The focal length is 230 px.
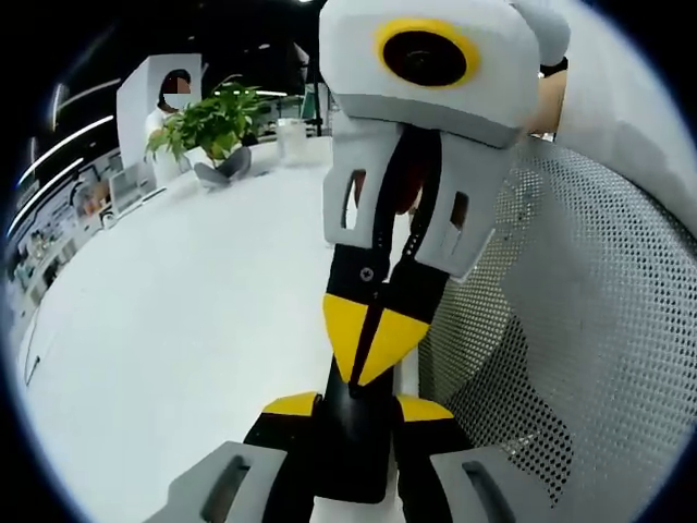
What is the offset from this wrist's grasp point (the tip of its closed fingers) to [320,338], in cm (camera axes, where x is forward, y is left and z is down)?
(3.7, 2.7, -1.0)

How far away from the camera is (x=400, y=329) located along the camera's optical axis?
0.093 meters

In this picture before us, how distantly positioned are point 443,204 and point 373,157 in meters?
0.034

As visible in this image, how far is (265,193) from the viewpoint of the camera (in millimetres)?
408

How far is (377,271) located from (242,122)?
2.183 ft

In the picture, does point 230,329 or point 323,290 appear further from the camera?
point 323,290

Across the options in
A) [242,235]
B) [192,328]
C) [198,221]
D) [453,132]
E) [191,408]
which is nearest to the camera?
[453,132]

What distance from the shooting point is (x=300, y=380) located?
0.135 meters

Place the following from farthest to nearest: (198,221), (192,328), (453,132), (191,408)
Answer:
(198,221) → (192,328) → (191,408) → (453,132)

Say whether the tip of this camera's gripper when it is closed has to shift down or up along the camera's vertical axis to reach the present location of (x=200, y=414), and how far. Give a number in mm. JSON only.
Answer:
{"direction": "down", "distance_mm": 38}

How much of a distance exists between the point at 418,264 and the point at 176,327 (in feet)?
0.690

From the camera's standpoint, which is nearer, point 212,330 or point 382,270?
point 382,270

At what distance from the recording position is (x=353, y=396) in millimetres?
102

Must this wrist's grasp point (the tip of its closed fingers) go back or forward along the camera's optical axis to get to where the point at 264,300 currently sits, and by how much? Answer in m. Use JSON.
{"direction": "forward", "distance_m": 0.064}

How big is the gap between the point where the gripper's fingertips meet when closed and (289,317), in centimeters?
7.8

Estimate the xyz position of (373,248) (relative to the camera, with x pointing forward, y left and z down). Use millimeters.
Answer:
(91, -5, -13)

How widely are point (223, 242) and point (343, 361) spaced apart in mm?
257

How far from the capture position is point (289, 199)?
1.213ft

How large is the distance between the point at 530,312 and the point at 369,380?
0.130 m

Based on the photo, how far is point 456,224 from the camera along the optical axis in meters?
0.086

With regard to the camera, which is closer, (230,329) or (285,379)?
(285,379)

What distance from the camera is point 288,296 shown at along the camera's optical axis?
19.2cm

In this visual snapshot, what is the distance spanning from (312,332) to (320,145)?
1039 millimetres

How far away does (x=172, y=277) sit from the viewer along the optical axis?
0.212 metres

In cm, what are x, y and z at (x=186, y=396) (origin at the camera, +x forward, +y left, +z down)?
(11.4, 12.5, 8.2)

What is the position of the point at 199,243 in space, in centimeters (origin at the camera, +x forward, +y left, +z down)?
(26.8, 23.2, -5.5)

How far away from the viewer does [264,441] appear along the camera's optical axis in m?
0.060
